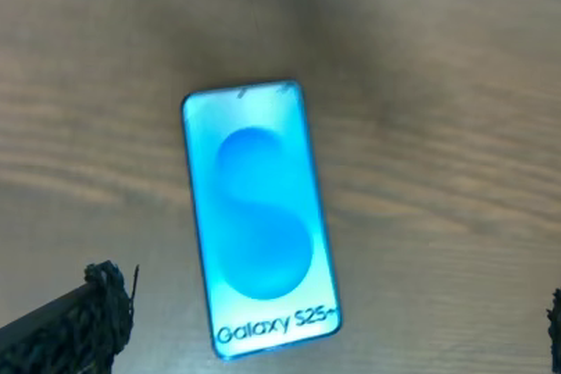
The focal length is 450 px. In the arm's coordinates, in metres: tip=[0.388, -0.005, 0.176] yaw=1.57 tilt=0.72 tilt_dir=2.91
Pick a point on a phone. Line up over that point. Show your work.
Phone: pixel (267, 267)
Where the gripper would land: (281, 277)
Gap right in the picture ≈ -0.009 m
Gap up in the picture ≈ 0.005 m
Picture right, in the arm's axes = (cos(yaw), sin(yaw)) = (cos(1.57), sin(1.57)) = (0.001, 1.000)
Picture up, in the arm's axes = (-sin(yaw), cos(yaw)) = (-1.000, 0.001)
Move = gap right * picture right + gap up * picture up = -0.009 * (0.001, 1.000) + 0.005 * (-1.000, 0.001) = (-0.005, -0.009) m
New position = tip + move = (0.388, -0.005) + (-0.005, -0.009) = (0.383, -0.014) m
Distance to move = sqrt((-0.005)^2 + (-0.009)^2) = 0.010 m
Lined up already (within 0.02 m)? 0.010 < 0.02, so yes
